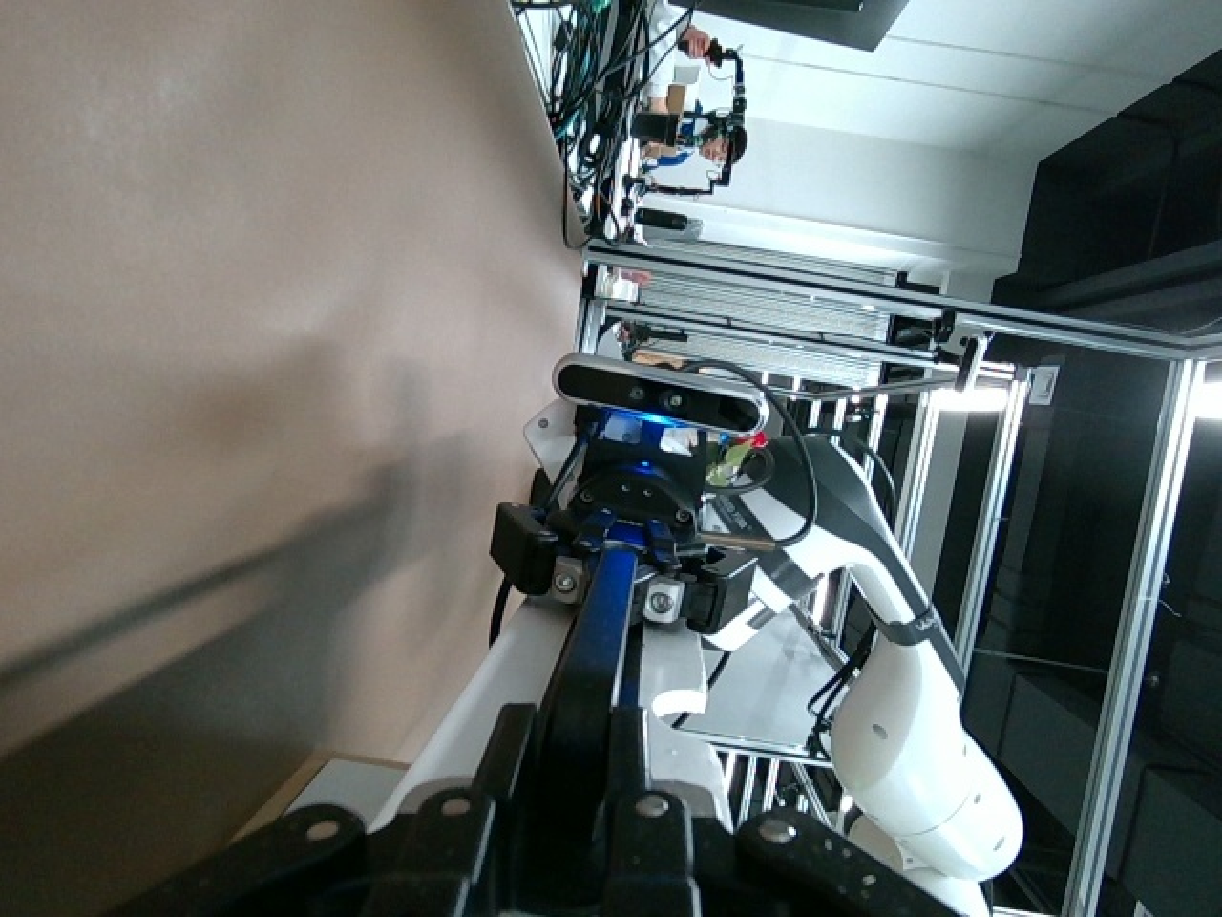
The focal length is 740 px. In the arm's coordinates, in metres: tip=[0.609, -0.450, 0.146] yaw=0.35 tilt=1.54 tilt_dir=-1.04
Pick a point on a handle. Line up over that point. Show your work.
Handle: at (590, 650)
Going straight down, the gripper lands: left of the image
Gap right in the image ≈ 0.020 m
Gap up in the image ≈ -0.008 m
Image right, in the arm's axes = (cos(yaw), sin(yaw)) = (cos(0.35), sin(0.35)) = (0.939, 0.343)
Image up, in the arm's axes = (-sin(yaw), cos(yaw)) = (-0.343, 0.939)
Move = gap right × image right + gap up × image up = 0.020 × (0.939, 0.343) + (-0.008) × (-0.343, 0.939) = (0.022, -0.001) m
New position = tip + move = (0.609, -0.450) + (0.022, -0.001) = (0.631, -0.451) m
Distance to move = √(0.022² + (-0.001)²) = 0.022 m
Already lined up (within 0.02 m)? 0.022 ≥ 0.02, so no
